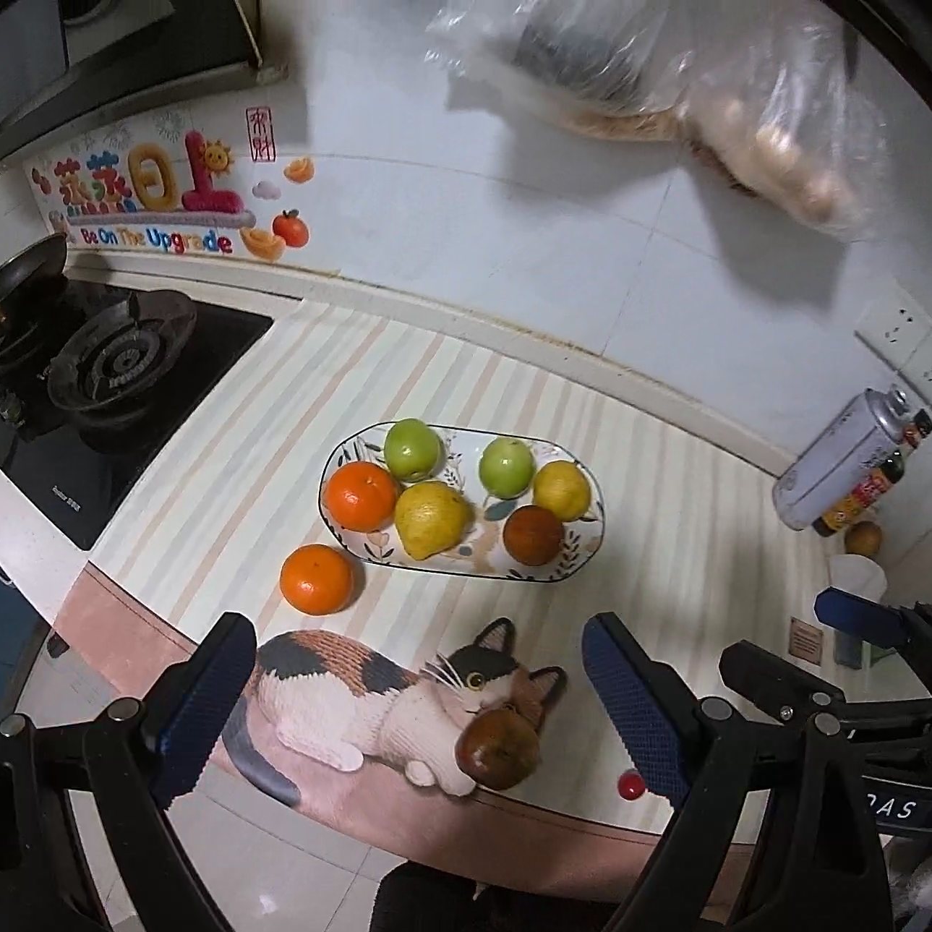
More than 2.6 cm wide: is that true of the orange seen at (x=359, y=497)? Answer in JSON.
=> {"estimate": true}
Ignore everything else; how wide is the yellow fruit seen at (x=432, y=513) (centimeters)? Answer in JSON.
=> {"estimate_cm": 6}
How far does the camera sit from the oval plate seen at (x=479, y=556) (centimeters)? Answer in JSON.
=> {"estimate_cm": 40}
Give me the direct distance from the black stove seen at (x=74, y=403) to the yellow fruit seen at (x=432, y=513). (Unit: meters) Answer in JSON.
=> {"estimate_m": 0.48}
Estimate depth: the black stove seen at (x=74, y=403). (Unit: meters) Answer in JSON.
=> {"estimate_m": 0.44}
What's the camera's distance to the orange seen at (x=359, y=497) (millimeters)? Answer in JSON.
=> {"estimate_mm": 372}
